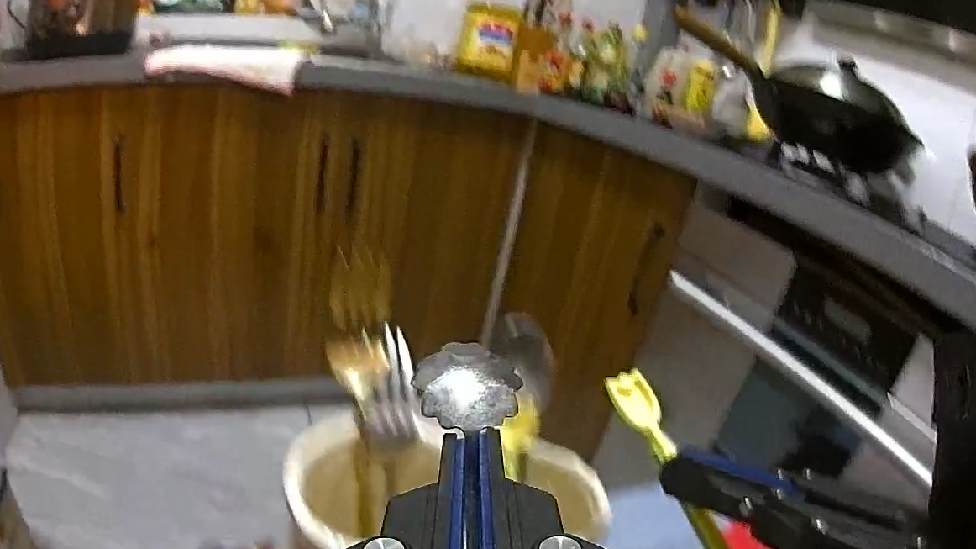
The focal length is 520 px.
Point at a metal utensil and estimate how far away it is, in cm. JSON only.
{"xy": [470, 394], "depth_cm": 13.7}
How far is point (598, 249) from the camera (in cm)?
88.7
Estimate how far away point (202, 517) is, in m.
0.85
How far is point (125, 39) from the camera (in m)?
0.77
